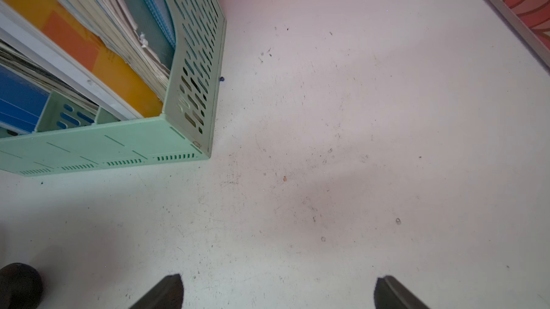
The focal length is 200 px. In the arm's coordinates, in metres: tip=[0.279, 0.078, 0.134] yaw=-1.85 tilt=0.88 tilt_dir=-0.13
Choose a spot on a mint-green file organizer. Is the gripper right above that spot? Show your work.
Mint-green file organizer: pixel (76, 140)
Where the gripper would land: (305, 275)
Gap right in the picture ≈ -0.250 m
Gap up in the picture ≈ 0.128 m
Picture right, in the arm's axes = (cos(yaw), sin(yaw)) = (cos(-1.85), sin(-1.85)) = (-0.276, -0.961)
Picture up, in the arm's axes = (-sin(yaw), cos(yaw)) = (0.961, -0.276)
Move = gap right × picture right + gap up × picture up = -0.250 × (-0.276, -0.961) + 0.128 × (0.961, -0.276) = (0.192, 0.205) m
New position = tip + move = (0.279, 0.078) + (0.192, 0.205) = (0.471, 0.283) m
Length of the move = √(0.192² + 0.205²) = 0.281 m
Lined up (within 0.02 m)? 0.281 ≥ 0.02, so no
